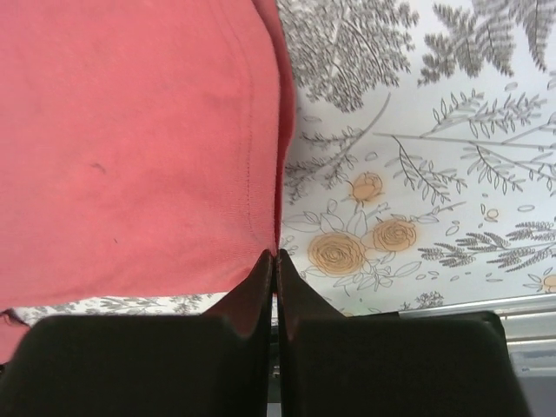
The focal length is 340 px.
further back: the spot at pixel [131, 267] or the spot at pixel [363, 29]:
The spot at pixel [131, 267]
farther from lens, the spot at pixel [157, 196] or the spot at pixel [406, 123]:
The spot at pixel [157, 196]
greater camera distance (the spot at pixel [112, 189], the spot at pixel [130, 30]):
The spot at pixel [112, 189]
sensor-to-spot at pixel [312, 213] distance:
0.22m
Euclidean the spot at pixel [406, 123]–the spot at pixel [130, 30]:
0.15m
